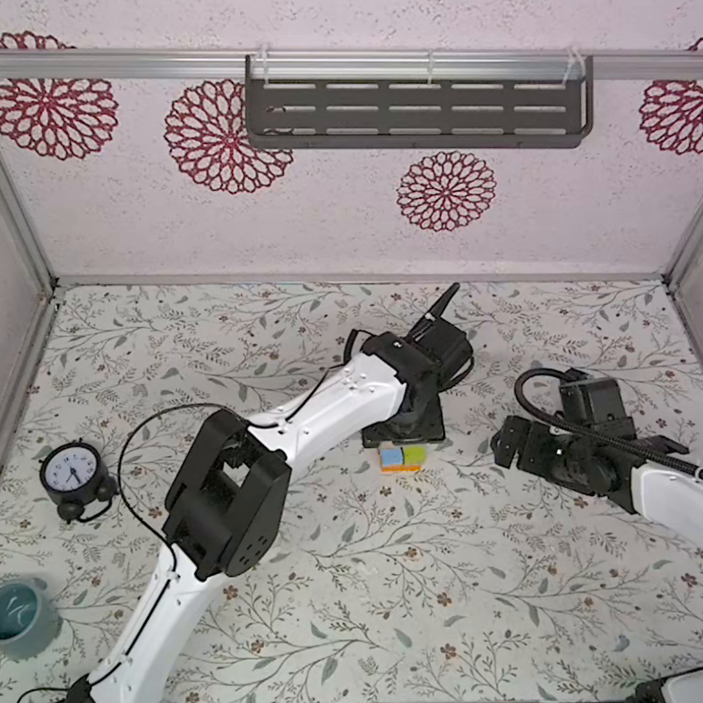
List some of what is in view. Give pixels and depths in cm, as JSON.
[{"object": "teal ceramic cup", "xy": [13, 614], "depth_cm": 84.1}]
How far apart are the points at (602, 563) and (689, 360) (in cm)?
42.6
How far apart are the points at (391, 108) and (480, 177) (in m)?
0.246
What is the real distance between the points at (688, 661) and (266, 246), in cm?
90.5
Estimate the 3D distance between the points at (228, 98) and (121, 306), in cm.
42.6
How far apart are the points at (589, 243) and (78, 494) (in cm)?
97.7
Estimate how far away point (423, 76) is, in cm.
95.7
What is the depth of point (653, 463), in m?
0.633
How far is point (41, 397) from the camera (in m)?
1.082
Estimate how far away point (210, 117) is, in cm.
103.5
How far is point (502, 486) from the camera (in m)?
0.973
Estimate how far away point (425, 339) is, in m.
0.789
